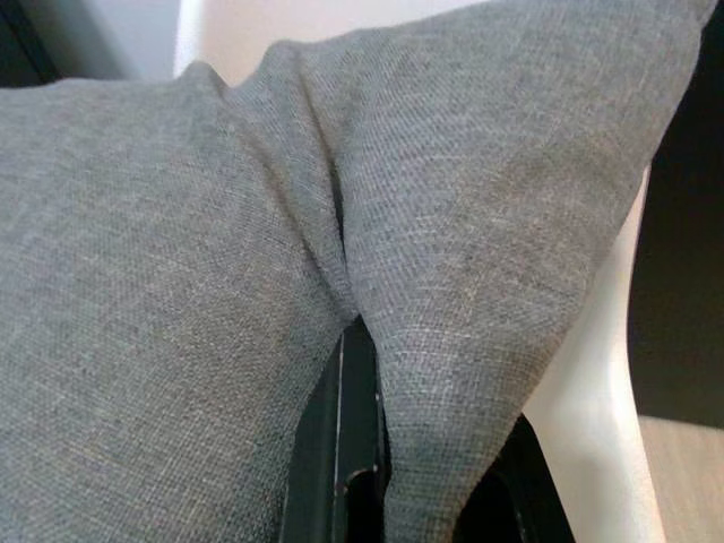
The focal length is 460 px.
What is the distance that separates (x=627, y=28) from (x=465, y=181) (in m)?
0.06

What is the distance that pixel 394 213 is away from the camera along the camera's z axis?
8.1 cm

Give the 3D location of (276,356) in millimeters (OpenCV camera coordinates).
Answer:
(-17, 18, 91)

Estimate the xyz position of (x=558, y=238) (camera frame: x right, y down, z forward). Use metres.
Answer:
(0.034, -0.005, 0.079)

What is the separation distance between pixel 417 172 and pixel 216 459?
61mm

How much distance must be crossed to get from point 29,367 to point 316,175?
0.222 feet

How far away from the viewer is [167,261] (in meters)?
0.10

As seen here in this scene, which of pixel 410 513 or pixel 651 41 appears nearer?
pixel 410 513

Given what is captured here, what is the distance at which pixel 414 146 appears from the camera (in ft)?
0.28

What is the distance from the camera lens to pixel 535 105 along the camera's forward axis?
0.09 meters

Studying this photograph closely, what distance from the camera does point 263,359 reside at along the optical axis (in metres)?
0.09

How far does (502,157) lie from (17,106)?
0.14 m

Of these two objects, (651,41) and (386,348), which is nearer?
(386,348)

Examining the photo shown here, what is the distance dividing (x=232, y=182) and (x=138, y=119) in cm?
4.1

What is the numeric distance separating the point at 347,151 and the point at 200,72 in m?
0.06

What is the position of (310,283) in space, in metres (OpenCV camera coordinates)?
(-0.011, 0.004, 0.101)

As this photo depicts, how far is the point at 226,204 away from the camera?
0.10 meters

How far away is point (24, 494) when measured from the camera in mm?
76

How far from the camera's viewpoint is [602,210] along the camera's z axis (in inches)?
3.50

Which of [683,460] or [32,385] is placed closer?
[32,385]

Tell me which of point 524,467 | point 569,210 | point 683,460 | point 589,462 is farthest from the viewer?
point 683,460

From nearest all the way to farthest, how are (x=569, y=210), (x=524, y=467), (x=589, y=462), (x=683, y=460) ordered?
(x=524, y=467)
(x=569, y=210)
(x=589, y=462)
(x=683, y=460)

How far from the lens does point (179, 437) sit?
79 millimetres
